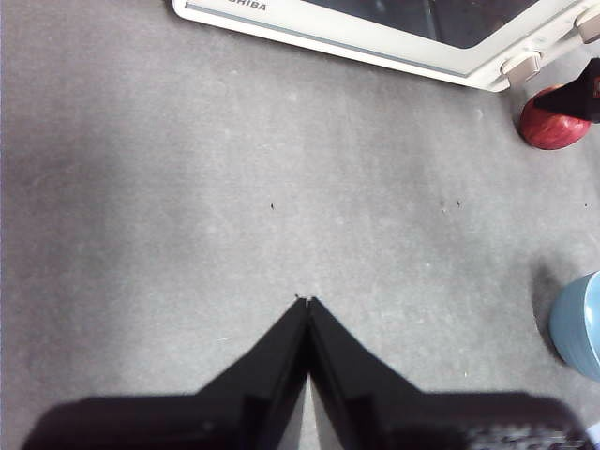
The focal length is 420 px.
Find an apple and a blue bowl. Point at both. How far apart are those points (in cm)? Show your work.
Apple: pixel (548, 130), depth ≈ 51.3 cm
Blue bowl: pixel (576, 308), depth ≈ 42.7 cm
Difference across the image ≈ 19.8 cm
Depth difference = 51.3 − 42.7 = 8.6 cm
Total distance = √(difference across the image² + depth difference²) = √(19.8² + 8.6²) = 21.6 cm
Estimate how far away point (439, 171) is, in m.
0.450
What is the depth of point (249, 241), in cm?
32.3
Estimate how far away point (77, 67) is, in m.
0.293
